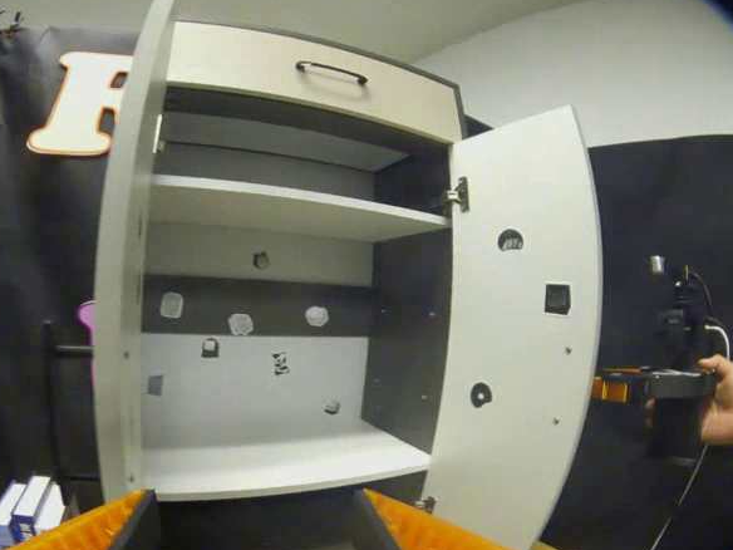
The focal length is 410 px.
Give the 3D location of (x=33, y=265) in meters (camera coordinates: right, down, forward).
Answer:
(-0.584, -0.039, 0.536)

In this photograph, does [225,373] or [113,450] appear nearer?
[113,450]

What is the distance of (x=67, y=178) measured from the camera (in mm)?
575

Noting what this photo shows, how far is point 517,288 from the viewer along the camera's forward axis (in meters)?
0.513

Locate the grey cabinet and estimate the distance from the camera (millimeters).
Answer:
(274,466), 522 millimeters

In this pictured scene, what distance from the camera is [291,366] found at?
742mm

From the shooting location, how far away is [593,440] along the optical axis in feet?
3.441

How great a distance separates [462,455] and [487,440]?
57mm

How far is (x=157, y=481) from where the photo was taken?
398mm

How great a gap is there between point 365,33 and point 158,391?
2557 millimetres

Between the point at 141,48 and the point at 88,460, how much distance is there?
0.804 metres

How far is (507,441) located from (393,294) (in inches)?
15.57

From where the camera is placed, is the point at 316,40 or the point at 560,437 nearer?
the point at 560,437

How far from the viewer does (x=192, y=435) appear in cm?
60.0

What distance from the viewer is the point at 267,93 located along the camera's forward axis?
1.604 feet

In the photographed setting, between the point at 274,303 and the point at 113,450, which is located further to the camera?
the point at 274,303

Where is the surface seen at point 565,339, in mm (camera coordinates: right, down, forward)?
(242, 76, 434)

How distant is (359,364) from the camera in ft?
2.686
